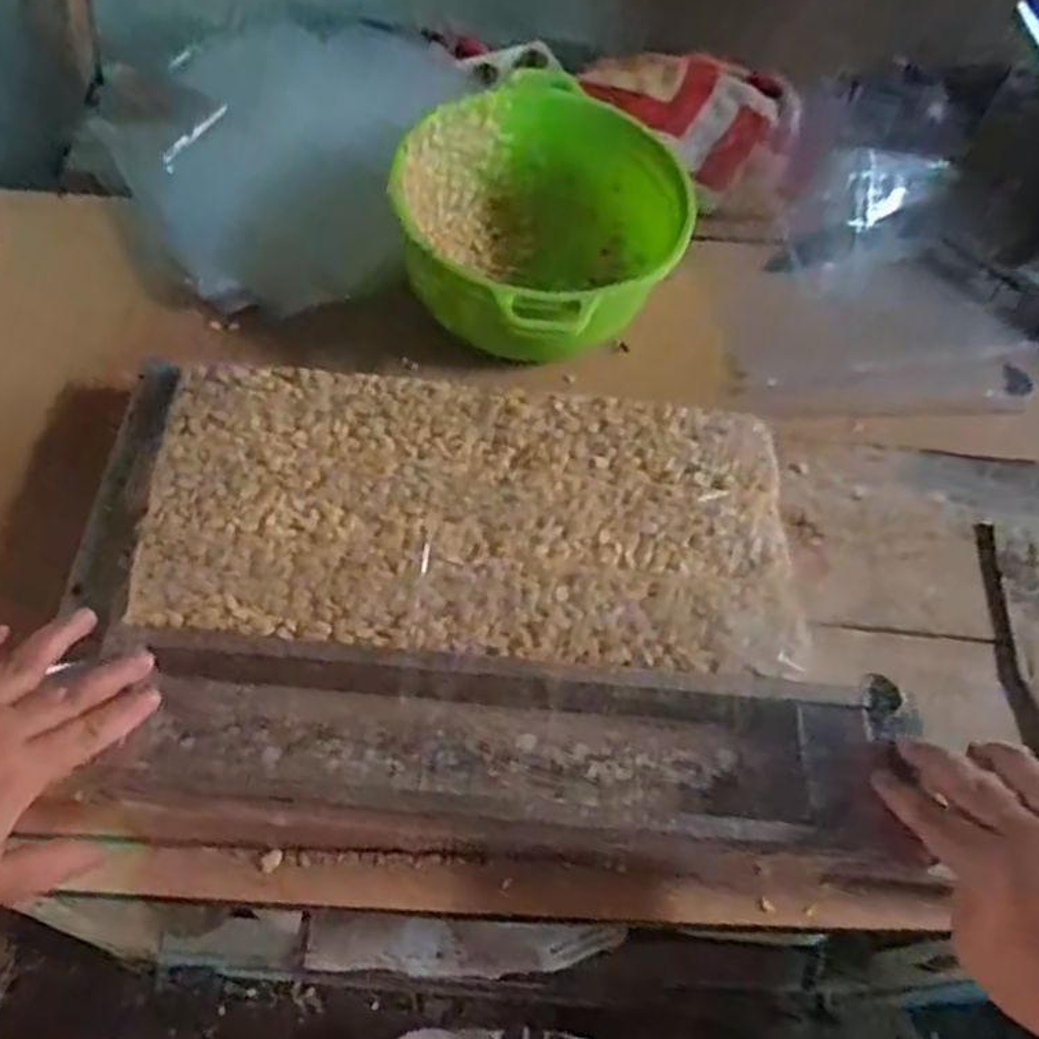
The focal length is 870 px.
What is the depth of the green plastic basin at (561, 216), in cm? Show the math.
Endpoints: (393, 212), (697, 212)
Physical size ≈ 22.5 cm
Apparent size = 697 - 393 = 304 px
Depth = focal length × physical size / apparent size = 870 × 22.5 / 304 = 64.4 cm
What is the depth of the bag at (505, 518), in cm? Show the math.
Endpoints: (145, 492), (789, 548)
Physical size ≈ 37.7 cm
Apparent size = √((789 - 145)² + (548 - 492)²) = 646 px
Depth = focal length × physical size / apparent size = 870 × 37.7 / 646 = 50.8 cm
